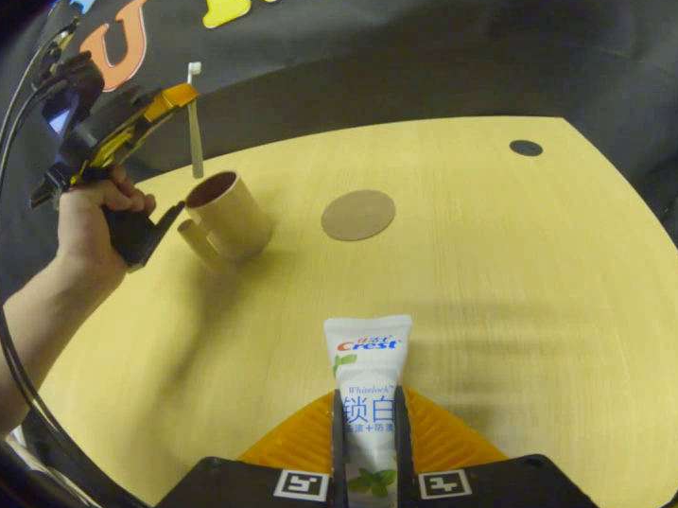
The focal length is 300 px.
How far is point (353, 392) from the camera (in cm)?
12.8
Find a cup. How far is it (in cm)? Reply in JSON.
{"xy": [228, 216], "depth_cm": 30.2}
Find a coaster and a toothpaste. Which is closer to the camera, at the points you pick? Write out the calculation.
Coaster: at (358, 215), depth ≈ 36.5 cm
Toothpaste: at (369, 403), depth ≈ 12.2 cm
Compare the depths: 12.2 < 36.5
Answer: toothpaste
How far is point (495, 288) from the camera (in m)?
0.269
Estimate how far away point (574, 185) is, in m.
0.340
